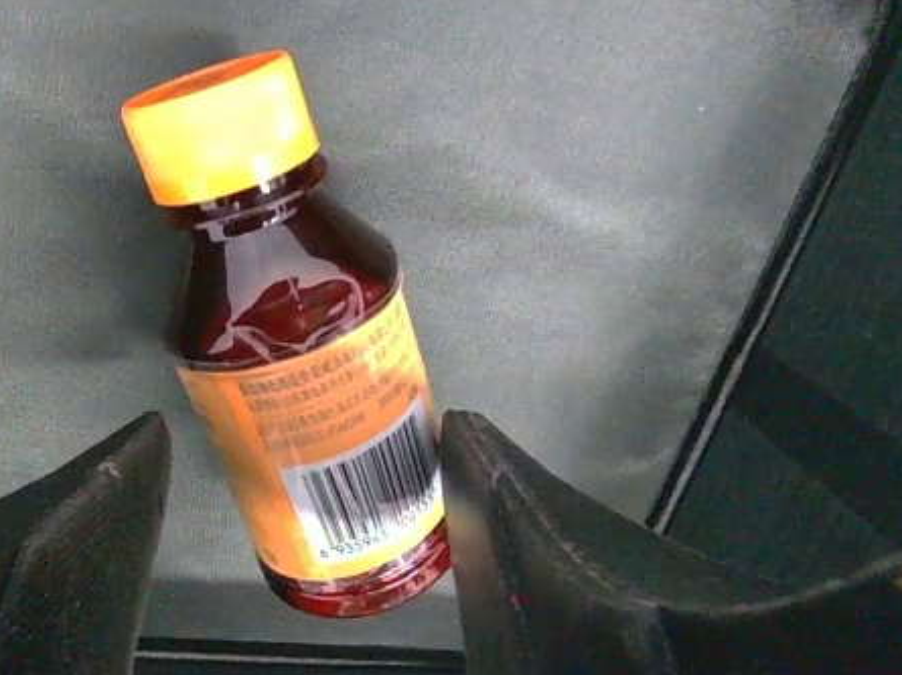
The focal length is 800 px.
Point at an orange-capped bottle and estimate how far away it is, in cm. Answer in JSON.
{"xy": [292, 343], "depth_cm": 12.0}
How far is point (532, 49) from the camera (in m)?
0.16
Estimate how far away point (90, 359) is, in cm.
16.8
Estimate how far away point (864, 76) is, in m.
0.17
